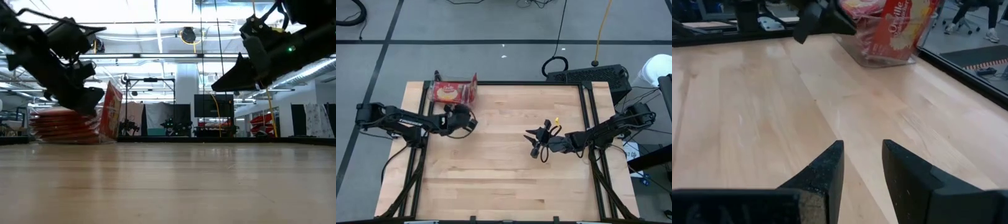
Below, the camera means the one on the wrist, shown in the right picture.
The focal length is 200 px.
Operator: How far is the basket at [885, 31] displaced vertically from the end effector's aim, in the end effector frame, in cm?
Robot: It's 6.7 centimeters up.
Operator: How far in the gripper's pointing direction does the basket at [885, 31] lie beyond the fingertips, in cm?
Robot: 31.2 centimeters from the fingertips.
